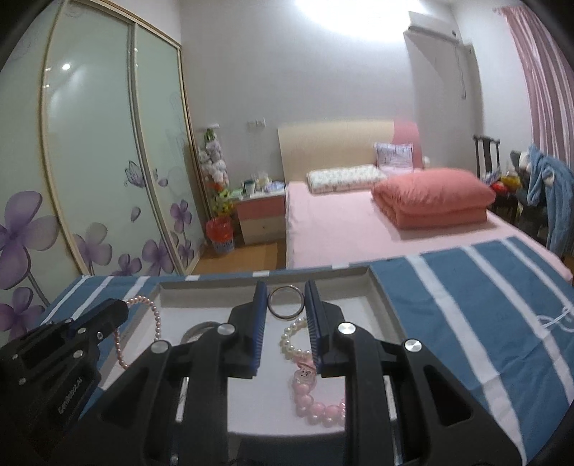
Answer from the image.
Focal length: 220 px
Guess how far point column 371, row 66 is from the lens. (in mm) 1621 millimeters.
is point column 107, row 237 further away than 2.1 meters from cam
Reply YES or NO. NO.
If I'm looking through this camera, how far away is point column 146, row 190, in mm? 1272 millimeters.
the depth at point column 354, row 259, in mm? 881 millimeters.
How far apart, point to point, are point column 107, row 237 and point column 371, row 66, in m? 2.603 meters.
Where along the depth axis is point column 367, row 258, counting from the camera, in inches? 34.1 inches.
